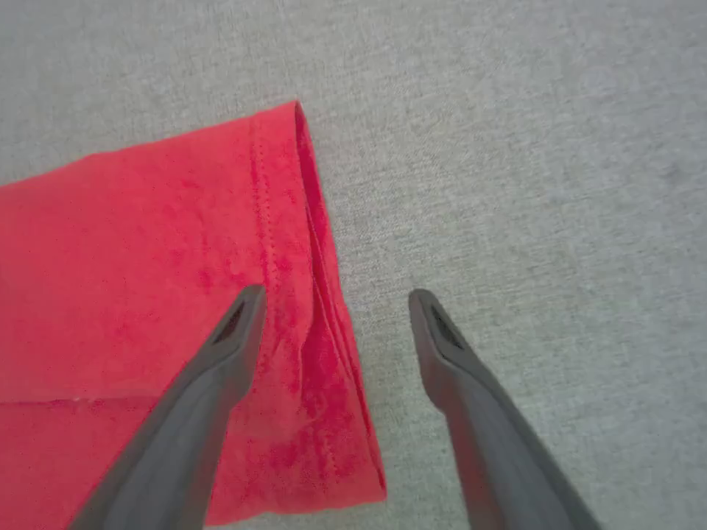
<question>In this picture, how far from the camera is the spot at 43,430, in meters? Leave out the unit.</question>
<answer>0.129</answer>
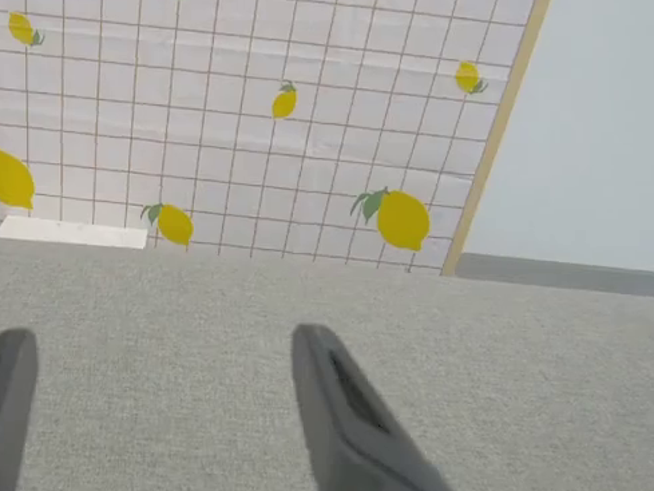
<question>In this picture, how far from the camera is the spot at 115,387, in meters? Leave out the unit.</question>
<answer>0.301</answer>
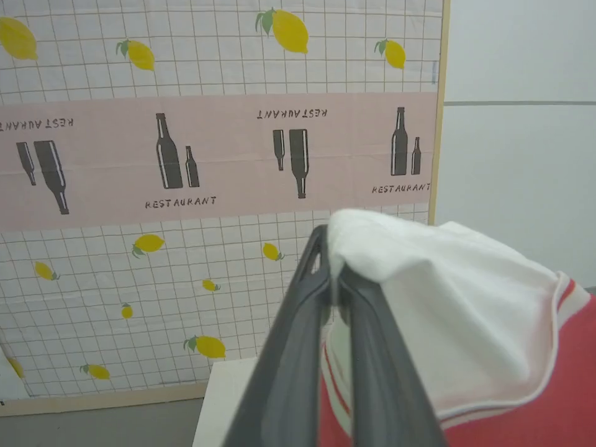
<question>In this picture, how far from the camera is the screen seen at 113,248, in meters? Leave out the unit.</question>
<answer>0.805</answer>
